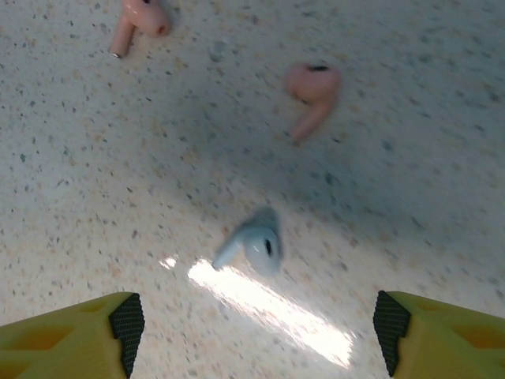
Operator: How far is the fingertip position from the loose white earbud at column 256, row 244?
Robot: About 3.5 cm from the loose white earbud at column 256, row 244.
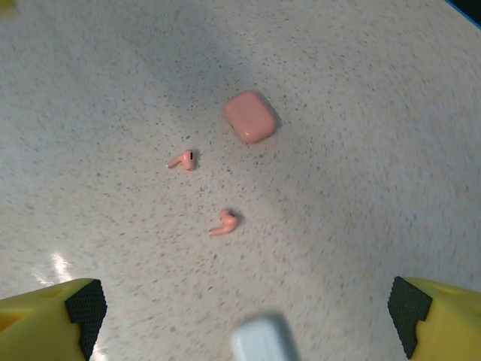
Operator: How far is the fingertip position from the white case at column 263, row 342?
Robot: About 18.0 cm from the white case at column 263, row 342.
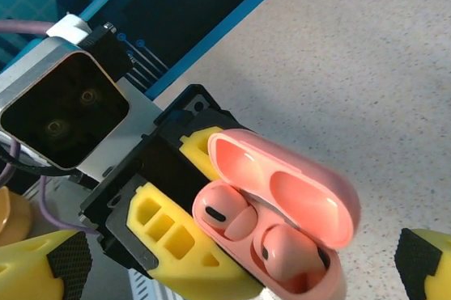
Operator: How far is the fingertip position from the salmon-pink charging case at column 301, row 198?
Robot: About 2.2 cm from the salmon-pink charging case at column 301, row 198.
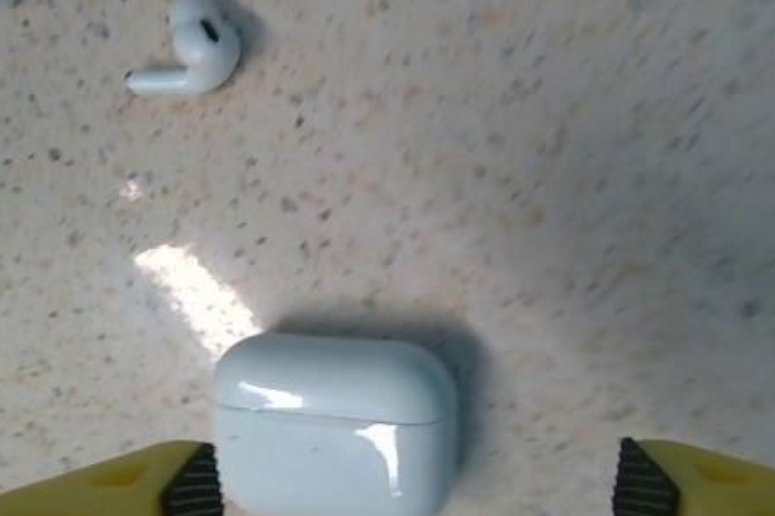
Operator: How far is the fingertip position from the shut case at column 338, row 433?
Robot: About 6.4 cm from the shut case at column 338, row 433.
